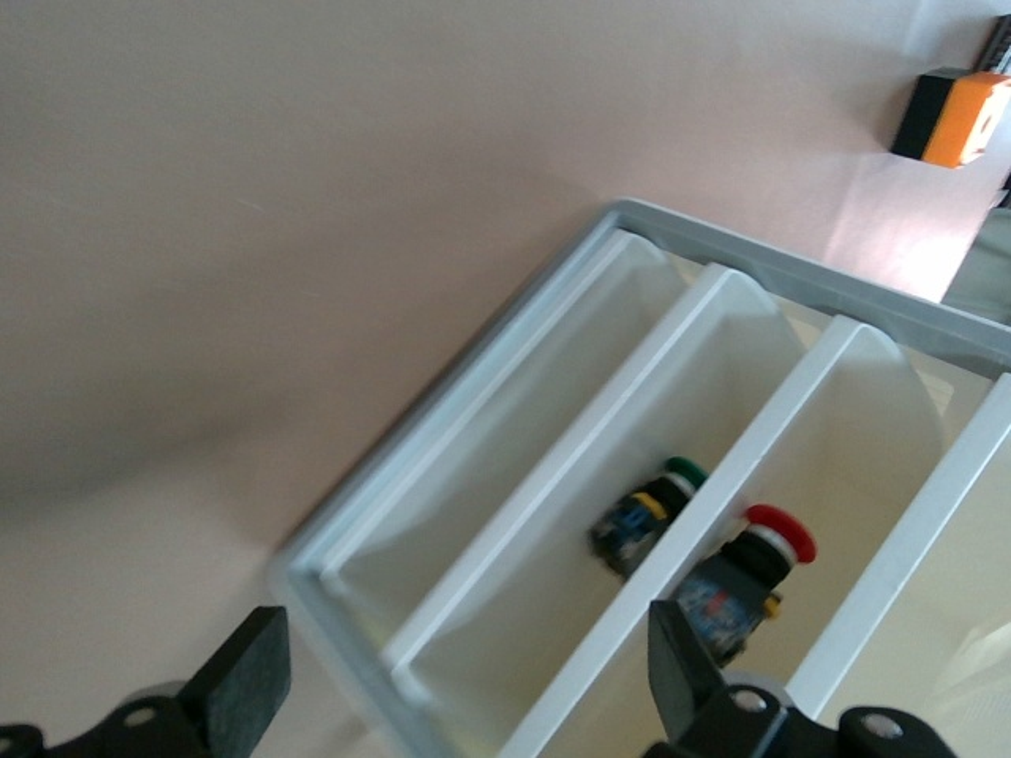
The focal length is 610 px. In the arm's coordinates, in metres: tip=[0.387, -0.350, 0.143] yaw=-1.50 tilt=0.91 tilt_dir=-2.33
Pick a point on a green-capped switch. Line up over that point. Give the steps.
Green-capped switch: at (651, 510)
Spot straight below the gripper: (241, 362)
Offset right in the picture ≈ 0.127 m
Offset up in the picture ≈ -0.088 m
Picture right, in the arm's axes = (cos(yaw), sin(yaw)) = (cos(-1.50), sin(-1.50)) = (0.071, -0.997)
Picture up, in the arm's axes = (-sin(yaw), cos(yaw)) = (0.997, 0.071)
Move = offset right × picture right + offset up × picture up = 0.127 × (0.071, -0.997) + (-0.088) × (0.997, 0.071) = (-0.079, -0.133) m
Goal = tip + move = (0.387, -0.350) + (-0.079, -0.133) = (0.308, -0.483) m
Distance to move = √((-0.079)² + (-0.133)²) = 0.155 m
Lined up to begin with (within 0.02 m)? 0.155 ≥ 0.02, so no
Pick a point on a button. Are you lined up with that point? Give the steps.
Button: at (755, 567)
Spot straight below the gripper: (241, 362)
Offset right in the picture ≈ 0.140 m
Offset up in the picture ≈ -0.093 m
Picture right, in the arm's axes = (cos(yaw), sin(yaw)) = (cos(-1.50), sin(-1.50)) = (0.071, -0.997)
Picture up, in the arm's axes = (-sin(yaw), cos(yaw)) = (0.997, 0.071)
Move = offset right × picture right + offset up × picture up = 0.140 × (0.071, -0.997) + (-0.093) × (0.997, 0.071) = (-0.083, -0.146) m
Goal = tip + move = (0.387, -0.350) + (-0.083, -0.146) = (0.304, -0.496) m
Distance to move = √((-0.083)² + (-0.146)²) = 0.168 m
Lined up (within 0.02 m)? 0.168 ≥ 0.02, so no
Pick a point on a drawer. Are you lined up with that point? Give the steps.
Drawer: at (883, 427)
Spot straight below the gripper: (241, 362)
Offset right in the picture ≈ 0.224 m
Offset up in the picture ≈ -0.054 m
Picture right, in the arm's axes = (cos(yaw), sin(yaw)) = (cos(-1.50), sin(-1.50)) = (0.071, -0.997)
Picture up, in the arm's axes = (-sin(yaw), cos(yaw)) = (0.997, 0.071)
Move = offset right × picture right + offset up × picture up = 0.224 × (0.071, -0.997) + (-0.054) × (0.997, 0.071) = (-0.038, -0.227) m
Goal = tip + move = (0.387, -0.350) + (-0.038, -0.227) = (0.349, -0.577) m
Distance to move = √((-0.038)² + (-0.227)²) = 0.230 m
Lined up (within 0.02 m)? 0.230 ≥ 0.02, so no
